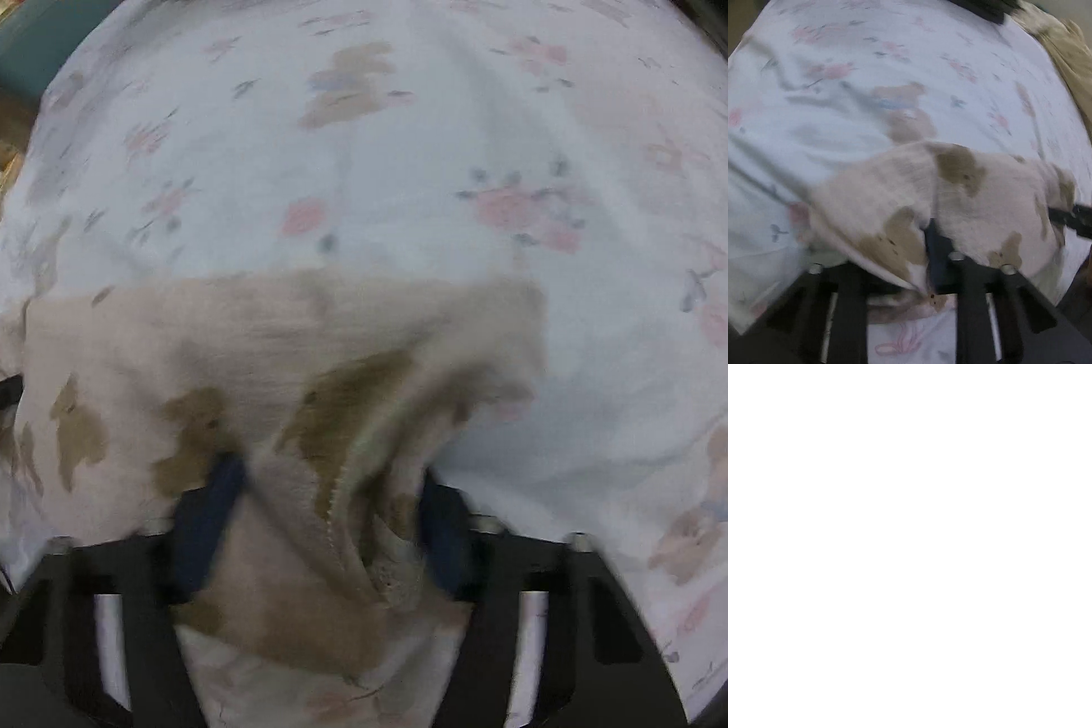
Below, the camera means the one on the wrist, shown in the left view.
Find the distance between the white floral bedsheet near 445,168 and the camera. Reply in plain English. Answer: The depth is 0.114 m.
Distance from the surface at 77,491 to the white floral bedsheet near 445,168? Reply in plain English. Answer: Straight line: 0.230 m.
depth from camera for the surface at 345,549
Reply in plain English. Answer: It's about 0.093 m away.
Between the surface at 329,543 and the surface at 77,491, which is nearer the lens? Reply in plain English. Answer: The surface at 329,543 is in front.
